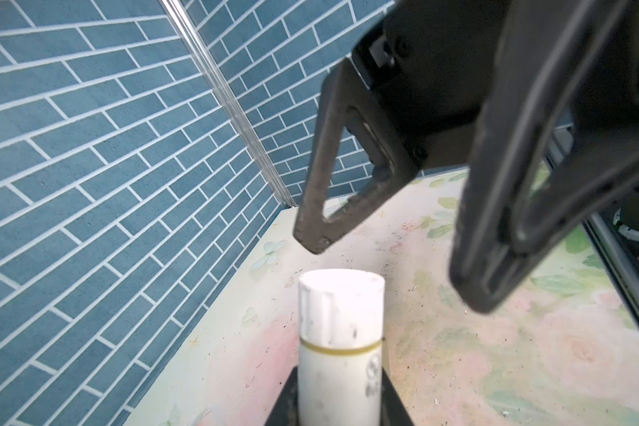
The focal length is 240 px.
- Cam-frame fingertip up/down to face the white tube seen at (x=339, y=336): up
